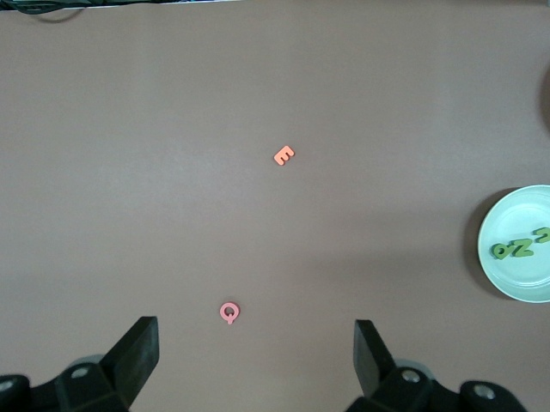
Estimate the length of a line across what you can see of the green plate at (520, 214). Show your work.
Real size ≈ 18.0 cm
Edges: (513, 191), (513, 298)
Apparent size = 298 - 191 = 107 px
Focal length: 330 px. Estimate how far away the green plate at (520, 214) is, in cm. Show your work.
Distance = focal length · real size / apparent size = 330 · 18.0 / 107 = 55.5 cm
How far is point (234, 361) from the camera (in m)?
0.599
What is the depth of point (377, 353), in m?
0.120
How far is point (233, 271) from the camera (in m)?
0.591
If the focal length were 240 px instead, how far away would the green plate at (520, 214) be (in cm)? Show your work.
Distance = focal length · real size / apparent size = 240 · 18.0 / 107 = 40.4 cm
